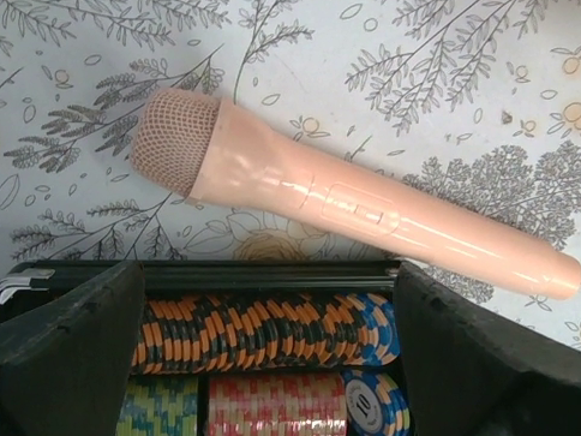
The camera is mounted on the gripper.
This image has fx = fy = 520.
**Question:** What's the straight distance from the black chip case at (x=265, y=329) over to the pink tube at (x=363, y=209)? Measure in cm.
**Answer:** 7.1 cm

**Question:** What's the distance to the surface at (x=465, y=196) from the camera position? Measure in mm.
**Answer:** 278 mm

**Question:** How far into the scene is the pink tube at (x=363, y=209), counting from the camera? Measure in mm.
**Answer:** 233 mm

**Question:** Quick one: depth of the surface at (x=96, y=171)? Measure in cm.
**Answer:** 24.8 cm

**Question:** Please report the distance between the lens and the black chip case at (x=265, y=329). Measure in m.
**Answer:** 0.241 m

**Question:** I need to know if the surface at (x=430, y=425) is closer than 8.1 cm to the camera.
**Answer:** no

